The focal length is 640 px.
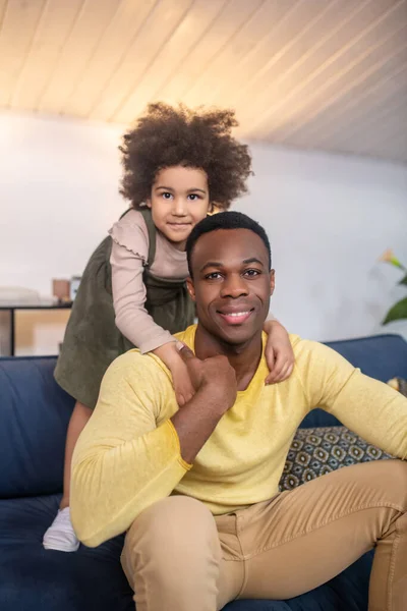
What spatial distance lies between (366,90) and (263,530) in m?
3.50

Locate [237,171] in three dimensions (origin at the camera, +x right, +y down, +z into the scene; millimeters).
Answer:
(105, -412, 1981)

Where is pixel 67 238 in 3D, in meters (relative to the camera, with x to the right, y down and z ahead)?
(-0.92, -0.45, 4.36)

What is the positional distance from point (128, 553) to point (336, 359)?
2.07 ft

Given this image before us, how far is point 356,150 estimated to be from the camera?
208 inches

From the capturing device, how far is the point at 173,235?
183 cm

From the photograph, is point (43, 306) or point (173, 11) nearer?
point (173, 11)

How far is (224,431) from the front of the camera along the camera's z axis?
1436 mm

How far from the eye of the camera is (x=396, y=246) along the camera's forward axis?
5598mm

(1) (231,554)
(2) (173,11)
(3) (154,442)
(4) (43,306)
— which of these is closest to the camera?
(3) (154,442)

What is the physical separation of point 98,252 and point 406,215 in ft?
13.8

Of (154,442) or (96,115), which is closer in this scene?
(154,442)

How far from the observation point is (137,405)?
4.19ft

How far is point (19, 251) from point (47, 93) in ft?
3.30

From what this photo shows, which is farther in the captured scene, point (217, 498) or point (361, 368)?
point (361, 368)

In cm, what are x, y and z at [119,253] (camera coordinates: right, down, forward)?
(-24, -15, 182)

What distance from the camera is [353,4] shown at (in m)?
3.29

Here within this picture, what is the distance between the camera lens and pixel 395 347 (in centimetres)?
270

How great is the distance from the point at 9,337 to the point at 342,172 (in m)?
2.99

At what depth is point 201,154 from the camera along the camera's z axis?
1.87 m

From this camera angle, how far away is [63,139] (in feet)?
14.1

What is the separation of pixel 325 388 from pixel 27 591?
0.80 metres

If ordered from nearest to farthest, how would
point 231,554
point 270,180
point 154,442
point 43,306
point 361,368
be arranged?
1. point 154,442
2. point 231,554
3. point 361,368
4. point 43,306
5. point 270,180
